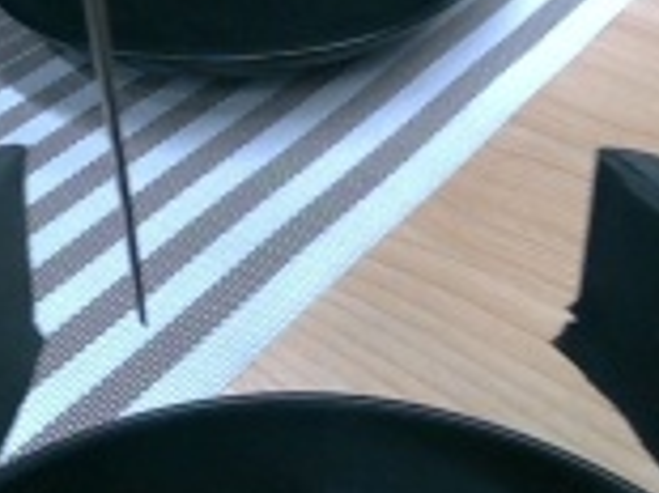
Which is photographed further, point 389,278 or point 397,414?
point 389,278

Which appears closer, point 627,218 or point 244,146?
point 627,218

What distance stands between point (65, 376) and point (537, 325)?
0.126 metres

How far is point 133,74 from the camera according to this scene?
33.2 cm

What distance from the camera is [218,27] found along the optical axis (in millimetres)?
341

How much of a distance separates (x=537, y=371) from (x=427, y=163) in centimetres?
8.2

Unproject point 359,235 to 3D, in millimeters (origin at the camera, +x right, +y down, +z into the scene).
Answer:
(8, -4, 278)

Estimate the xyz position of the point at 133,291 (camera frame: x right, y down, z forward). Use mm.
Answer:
(-56, 12, 262)

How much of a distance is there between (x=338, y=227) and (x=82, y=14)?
143 mm

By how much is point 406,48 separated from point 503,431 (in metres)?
0.189

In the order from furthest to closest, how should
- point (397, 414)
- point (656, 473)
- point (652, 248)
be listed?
1. point (656, 473)
2. point (397, 414)
3. point (652, 248)

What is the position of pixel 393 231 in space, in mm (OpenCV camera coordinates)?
(18, -5, 279)

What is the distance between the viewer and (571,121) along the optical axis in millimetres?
315

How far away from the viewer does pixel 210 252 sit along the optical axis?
273 mm

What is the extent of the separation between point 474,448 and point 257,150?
14.3cm

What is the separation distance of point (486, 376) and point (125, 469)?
0.326ft

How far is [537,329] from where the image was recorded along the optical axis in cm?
25.6

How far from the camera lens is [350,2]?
1.154 feet

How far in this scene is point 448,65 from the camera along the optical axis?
335 millimetres

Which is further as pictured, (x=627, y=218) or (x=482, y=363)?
(x=482, y=363)

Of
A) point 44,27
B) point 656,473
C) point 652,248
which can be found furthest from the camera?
point 44,27

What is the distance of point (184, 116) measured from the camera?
31.4 cm

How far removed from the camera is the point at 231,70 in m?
0.295
